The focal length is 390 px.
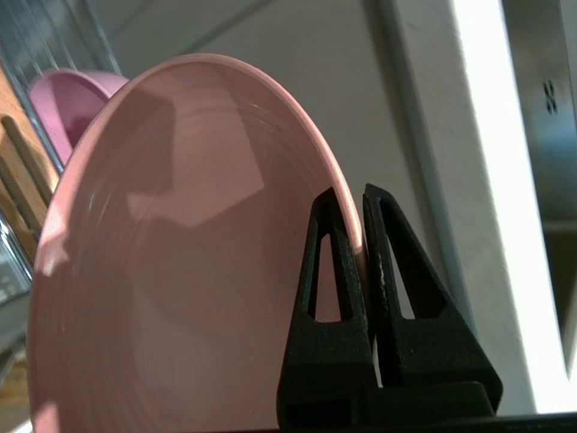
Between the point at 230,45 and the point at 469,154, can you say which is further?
the point at 230,45

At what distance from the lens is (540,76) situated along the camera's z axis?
65.6 cm

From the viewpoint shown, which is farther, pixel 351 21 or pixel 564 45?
pixel 564 45

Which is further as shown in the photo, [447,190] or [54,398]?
[447,190]

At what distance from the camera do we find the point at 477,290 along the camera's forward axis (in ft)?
1.027

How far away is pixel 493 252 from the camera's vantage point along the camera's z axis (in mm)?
291

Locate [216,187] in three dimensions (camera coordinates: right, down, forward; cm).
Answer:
(-3.2, -1.3, 18.0)

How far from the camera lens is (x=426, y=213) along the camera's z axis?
13.28 inches

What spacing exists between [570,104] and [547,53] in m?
0.097

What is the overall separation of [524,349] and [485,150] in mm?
173

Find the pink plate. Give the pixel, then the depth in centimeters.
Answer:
[182, 252], 19.1 centimeters

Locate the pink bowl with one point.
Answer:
[65, 104]

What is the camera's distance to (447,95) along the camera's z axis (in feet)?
0.881

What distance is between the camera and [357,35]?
0.327 metres

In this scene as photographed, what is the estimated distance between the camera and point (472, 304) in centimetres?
32.0

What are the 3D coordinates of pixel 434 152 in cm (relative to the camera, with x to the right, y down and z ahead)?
(11.3, -5.0, 29.2)

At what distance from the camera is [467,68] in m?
0.257

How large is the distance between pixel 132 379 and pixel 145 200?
8.7 centimetres

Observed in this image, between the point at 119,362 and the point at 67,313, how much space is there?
1.45 inches
